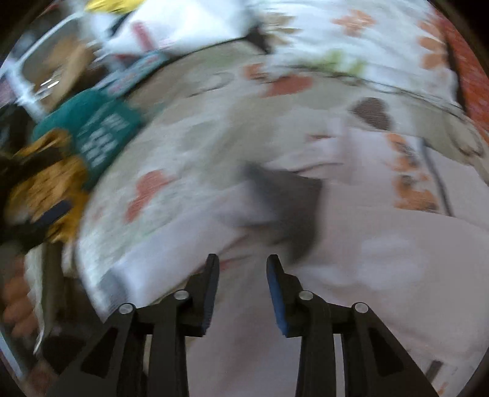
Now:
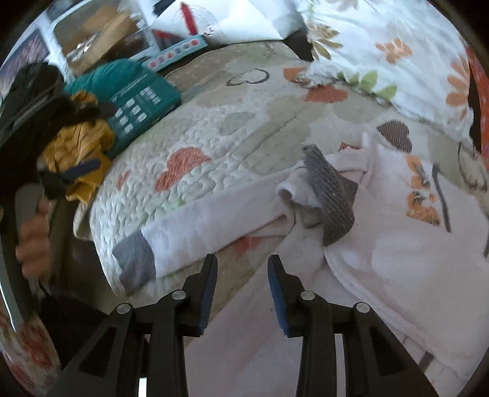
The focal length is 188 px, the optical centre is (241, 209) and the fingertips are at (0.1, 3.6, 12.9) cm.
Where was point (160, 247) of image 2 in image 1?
[136, 280]
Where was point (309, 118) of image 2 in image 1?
[274, 115]
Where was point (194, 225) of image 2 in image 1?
[163, 253]
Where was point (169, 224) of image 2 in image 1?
[141, 255]
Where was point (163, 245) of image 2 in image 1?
[138, 277]
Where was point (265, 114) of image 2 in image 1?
[227, 120]
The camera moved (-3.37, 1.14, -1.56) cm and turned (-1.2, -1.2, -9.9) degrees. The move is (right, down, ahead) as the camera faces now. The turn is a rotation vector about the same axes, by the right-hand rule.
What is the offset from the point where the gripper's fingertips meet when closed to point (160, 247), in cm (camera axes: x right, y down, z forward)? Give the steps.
Same point in image 1: (136, 280)
Lens distortion: too large to triangulate
Depth by eye ≈ 19.8 cm
Right of the camera ≈ -9.2 cm
Down from the camera ≈ 4.4 cm
From the fingertips = (right, down, depth) - fingertips = (-9.2, 4.4, 19.8) - (0.1, 3.6, 12.9) = (-9.3, 0.8, 6.9) cm
Is that point where the fingertips would close? no
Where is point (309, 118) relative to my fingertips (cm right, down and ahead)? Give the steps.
Same point in image 1: (274, 115)
Lens distortion: too large to triangulate
Depth by eye ≈ 27.2 cm
Right of the camera ≈ 11.3 cm
Down from the camera ≈ -15.2 cm
From the fingertips = (right, down, depth) - fingertips = (11.3, -15.2, 27.2) - (0.1, 3.6, 12.9) = (11.2, -18.8, 14.3) cm
Is that point where the fingertips would close? no
